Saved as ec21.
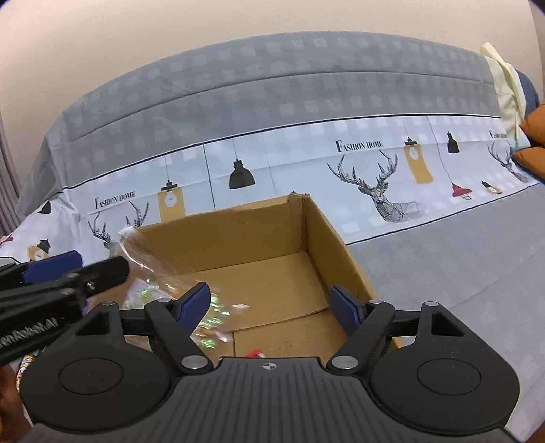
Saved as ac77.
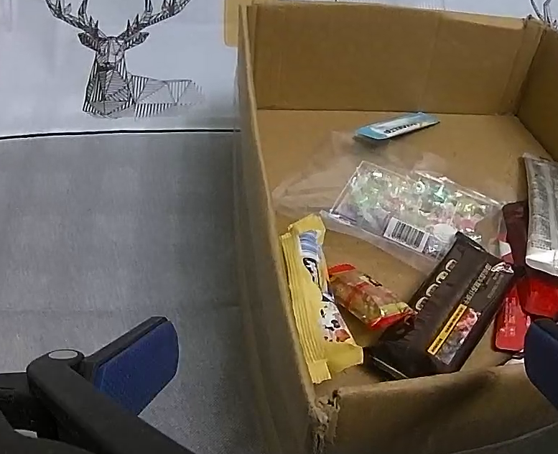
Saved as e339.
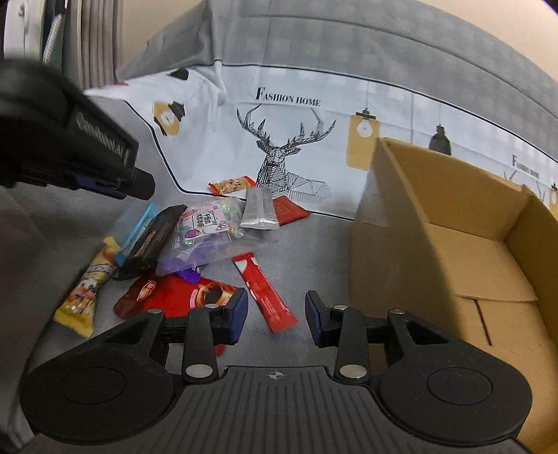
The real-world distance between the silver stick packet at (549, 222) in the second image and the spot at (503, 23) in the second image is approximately 0.199 metres.
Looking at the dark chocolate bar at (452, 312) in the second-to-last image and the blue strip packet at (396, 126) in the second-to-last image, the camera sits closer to the dark chocolate bar.
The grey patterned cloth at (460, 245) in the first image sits 0.391 metres from the camera.
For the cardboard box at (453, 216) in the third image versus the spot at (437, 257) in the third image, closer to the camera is the spot at (437, 257) in the third image.
